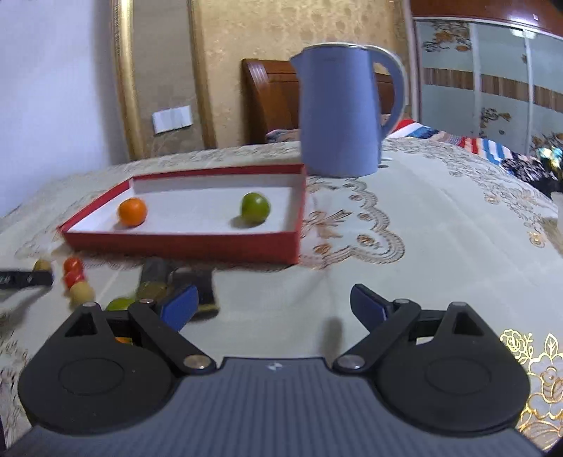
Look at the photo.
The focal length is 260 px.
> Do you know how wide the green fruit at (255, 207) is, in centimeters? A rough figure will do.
3 cm
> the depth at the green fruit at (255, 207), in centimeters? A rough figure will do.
28 cm
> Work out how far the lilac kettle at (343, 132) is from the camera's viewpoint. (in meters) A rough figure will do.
0.39 m
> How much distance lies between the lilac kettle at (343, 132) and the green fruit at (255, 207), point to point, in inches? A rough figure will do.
8 in
